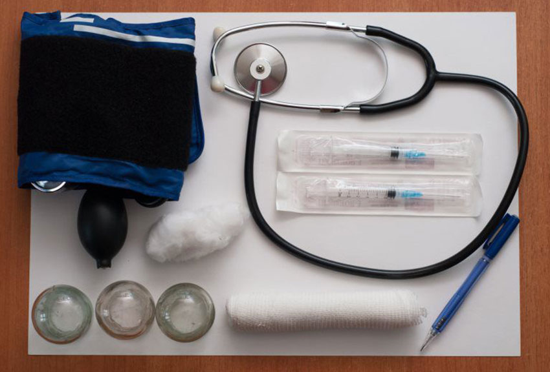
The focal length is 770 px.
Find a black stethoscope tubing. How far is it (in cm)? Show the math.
Pixel: (392, 107)
Endpoints: (260, 229), (522, 109)
Span in pixels = √((522 - 260)² + (229 - 109)²) = 288 px
Real span ≈ 24.7 cm
Distance from the camera = focal length × real span / span in pixels = 770 × 24.7 / 288 = 66.0 cm
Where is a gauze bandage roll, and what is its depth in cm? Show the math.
Pixel: (323, 312)
Endpoints: (228, 314), (424, 310)
Span in pixels = √((424 - 228)² + (314 - 310)²) = 196 px
Real span ≈ 16.4 cm
Distance from the camera = focal length × real span / span in pixels = 770 × 16.4 / 196 = 64.4 cm
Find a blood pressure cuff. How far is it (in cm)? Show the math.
Pixel: (108, 103)
Endpoints: (21, 62), (202, 147)
Span in pixels = √((202 - 21)² + (147 - 62)²) = 200 px
Real span ≈ 16.2 cm
Distance from the camera = focal length × real span / span in pixels = 770 × 16.2 / 200 = 62.4 cm
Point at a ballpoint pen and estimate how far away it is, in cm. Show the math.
Pixel: (473, 275)
Endpoints: (421, 350), (514, 216)
Span in pixels = √((514 - 421)² + (350 - 216)²) = 163 px
Real span ≈ 14.1 cm
Distance from the camera = focal length × real span / span in pixels = 770 × 14.1 / 163 = 66.6 cm
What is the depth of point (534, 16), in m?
0.688
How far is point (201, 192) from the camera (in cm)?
67.4
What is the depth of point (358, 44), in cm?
68.4
